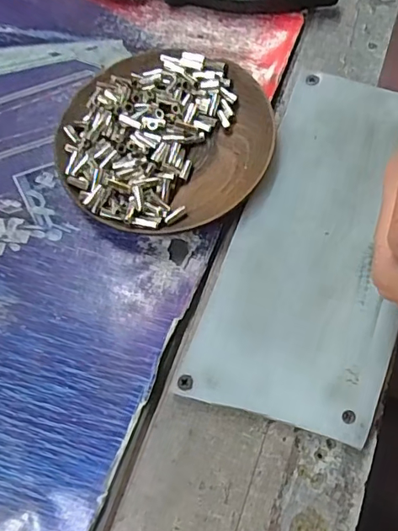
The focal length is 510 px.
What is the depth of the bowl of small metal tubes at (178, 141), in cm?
28.3
